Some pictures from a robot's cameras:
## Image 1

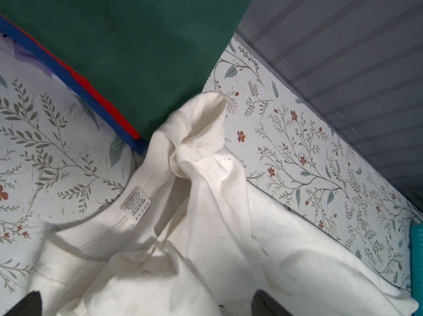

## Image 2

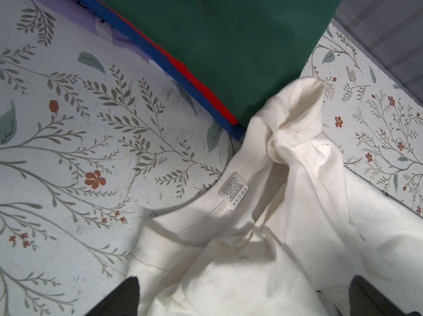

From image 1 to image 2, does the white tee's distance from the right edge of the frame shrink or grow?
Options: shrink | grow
shrink
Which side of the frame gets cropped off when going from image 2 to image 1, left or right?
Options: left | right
left
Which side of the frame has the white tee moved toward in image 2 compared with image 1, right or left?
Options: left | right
right
